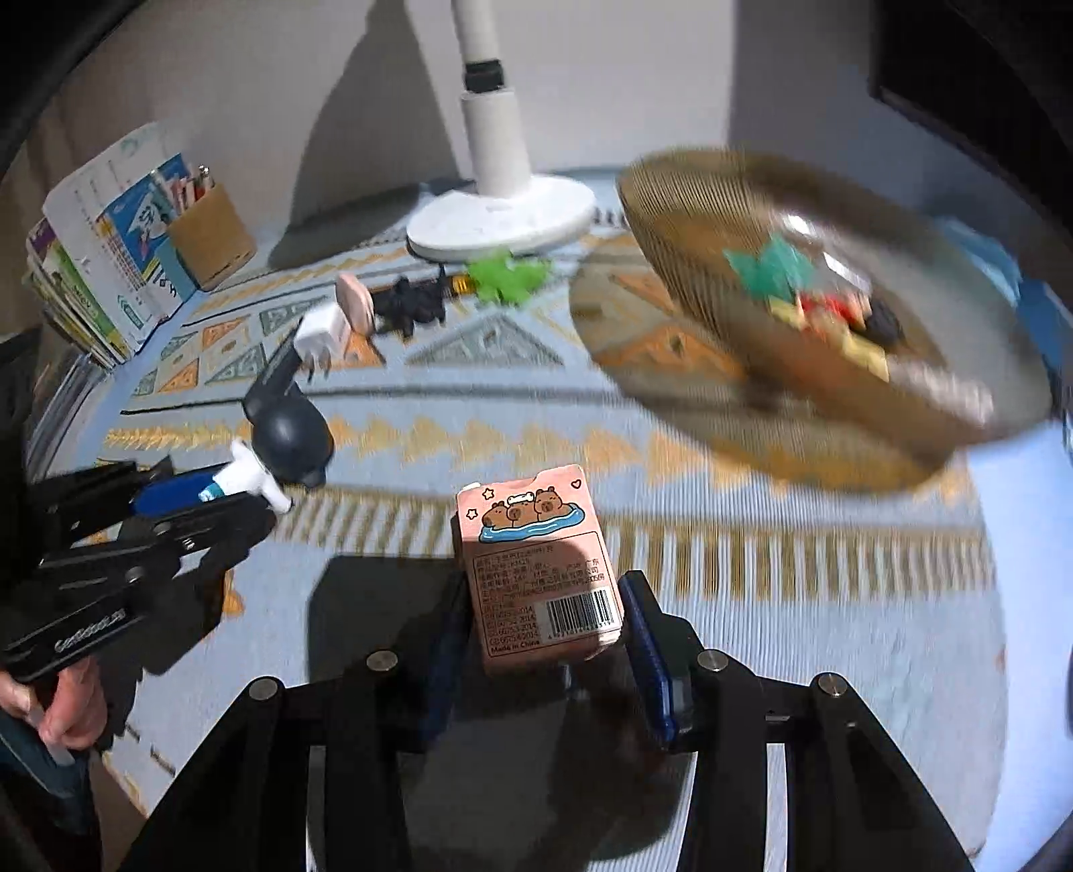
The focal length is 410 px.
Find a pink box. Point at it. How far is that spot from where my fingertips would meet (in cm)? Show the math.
Where the fingertips would meet: pixel (545, 589), depth ≈ 12.9 cm
Pink box: pixel (534, 552), depth ≈ 10.9 cm
Ahead = object depth − fingertip depth = 10.9 − 12.9 = -2.0 cm
Right of the fingertips ≈ -0.3 cm
Down from the fingertips ≈ -1.6 cm
Distance = √(ahead² + right² + down²) = √((-2.0)² + (-0.3)² + (-1.6)²) = 2.6 cm
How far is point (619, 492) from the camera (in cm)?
15.8
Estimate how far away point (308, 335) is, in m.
0.202
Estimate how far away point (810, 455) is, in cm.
15.6
